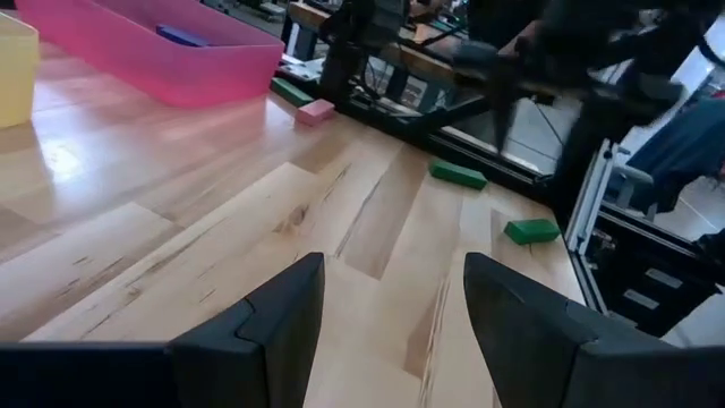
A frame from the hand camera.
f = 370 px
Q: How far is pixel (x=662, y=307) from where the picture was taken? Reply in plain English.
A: Seen from the camera, pixel (x=662, y=307) lies at a depth of 50.9 cm.
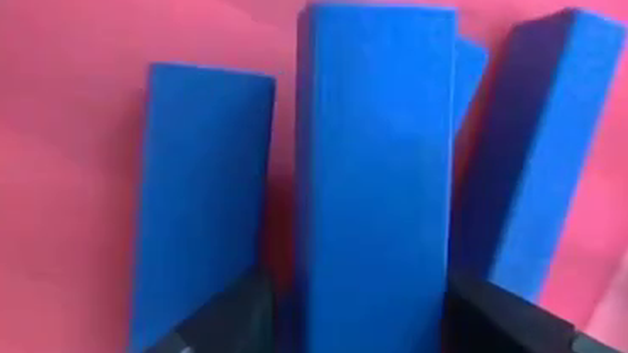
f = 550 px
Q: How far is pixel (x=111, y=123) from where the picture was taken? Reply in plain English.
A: Seen from the camera, pixel (x=111, y=123) lies at a depth of 12.0 cm.
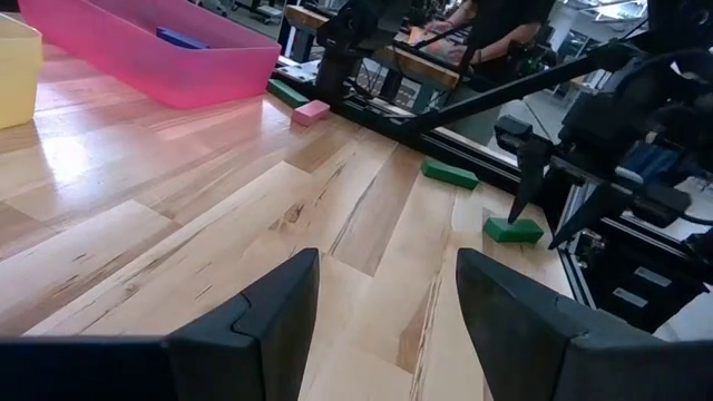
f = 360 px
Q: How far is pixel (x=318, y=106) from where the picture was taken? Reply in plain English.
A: Seen from the camera, pixel (x=318, y=106) lies at a depth of 50.6 cm.
